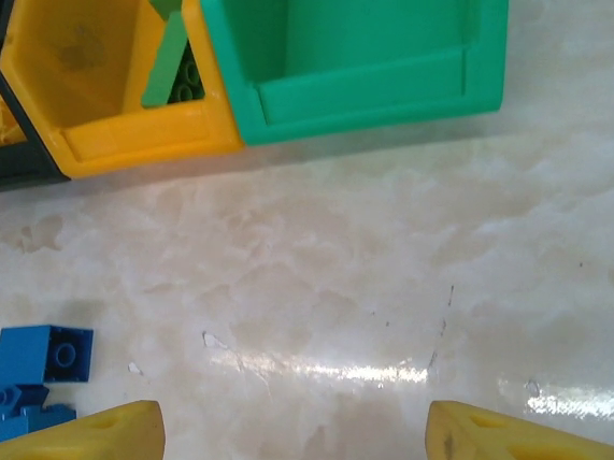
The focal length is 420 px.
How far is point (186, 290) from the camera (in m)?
0.242
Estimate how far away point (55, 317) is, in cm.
27.2
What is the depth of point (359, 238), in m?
0.214
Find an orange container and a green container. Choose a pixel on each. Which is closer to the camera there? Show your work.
Orange container: pixel (75, 63), depth ≈ 25.5 cm
Green container: pixel (370, 70), depth ≈ 18.4 cm
Comparison: 18.4 < 25.5
Closer: green container
